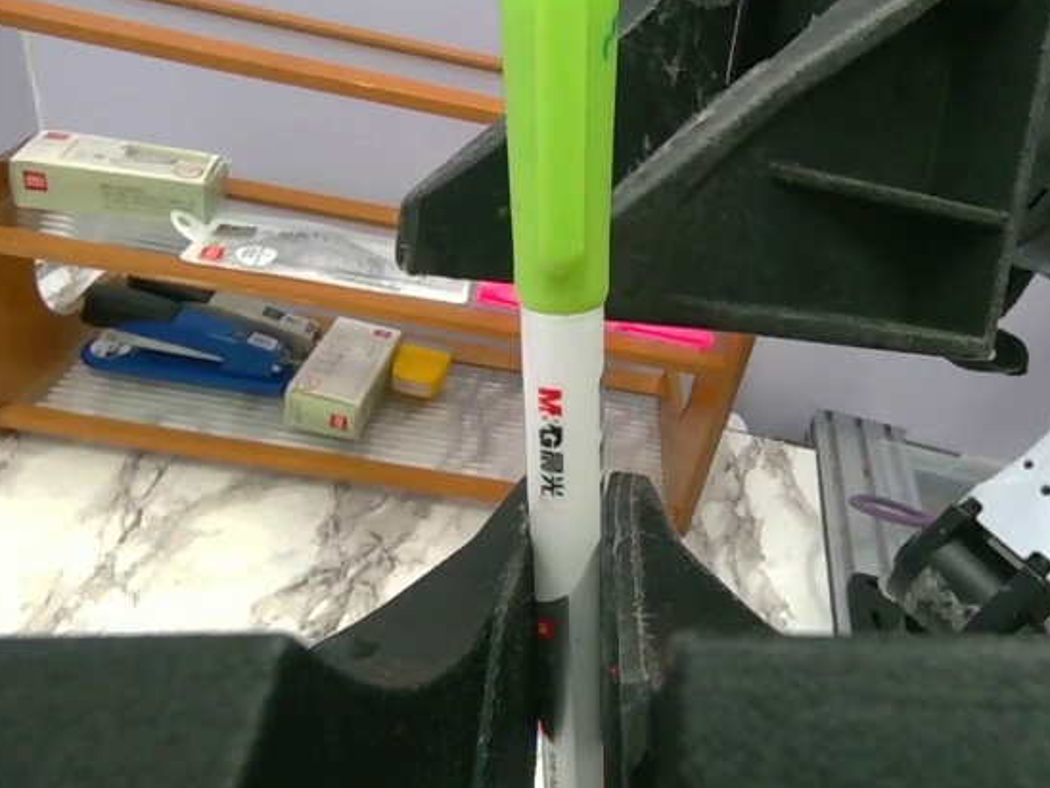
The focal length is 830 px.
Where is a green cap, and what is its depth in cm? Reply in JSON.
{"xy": [562, 66], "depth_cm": 8.2}
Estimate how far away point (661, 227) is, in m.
0.11
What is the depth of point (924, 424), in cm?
80.0
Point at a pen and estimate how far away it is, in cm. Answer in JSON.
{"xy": [566, 382], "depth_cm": 9.9}
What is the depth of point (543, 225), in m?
0.09
